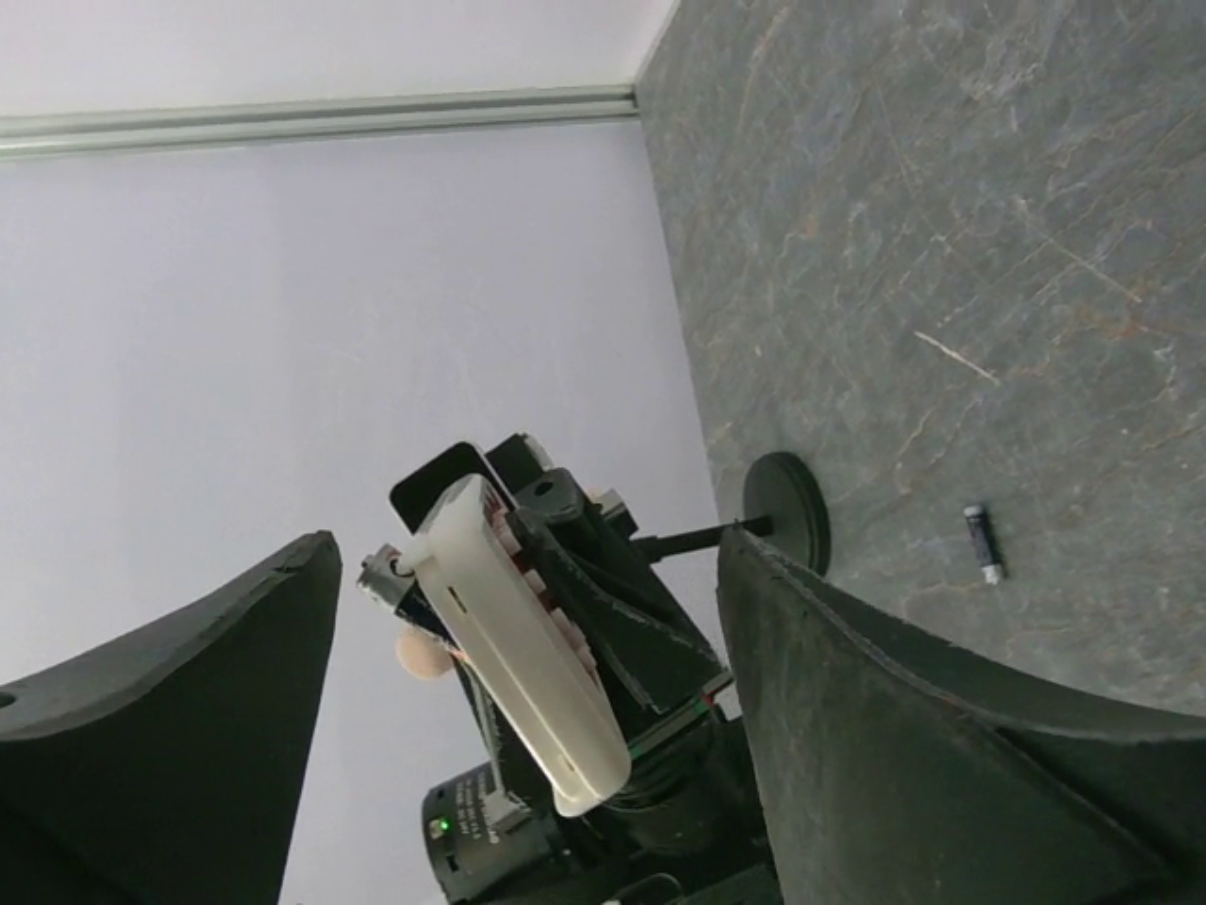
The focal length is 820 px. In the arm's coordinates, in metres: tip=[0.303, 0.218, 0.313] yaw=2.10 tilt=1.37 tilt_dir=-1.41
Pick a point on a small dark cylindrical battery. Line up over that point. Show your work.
Small dark cylindrical battery: at (978, 519)
Where the gripper would land: (525, 548)
Offset right in the picture ≈ -0.192 m, after correcting for the viewing angle (in raw pixels, the point is right of the landing spot)
Offset up in the picture ≈ -0.169 m, after correcting for the viewing angle (in raw pixels, the point is above the landing spot)
Picture right, in the arm's axes = (cos(yaw), sin(yaw)) = (cos(2.10), sin(2.10)) = (-0.505, 0.863)
Picture up, in the arm's axes = (-sin(yaw), cos(yaw)) = (-0.863, -0.505)
Move = offset right × picture right + offset up × picture up = -0.192 × (-0.505, 0.863) + (-0.169) × (-0.863, -0.505) = (0.243, -0.080) m
Target = tip + move = (0.303, 0.218) + (0.243, -0.080) = (0.546, 0.138) m
Distance to move = √(0.243² + (-0.080)²) = 0.256 m
Lined up to begin with (within 0.02 m)? 0.256 ≥ 0.02, so no
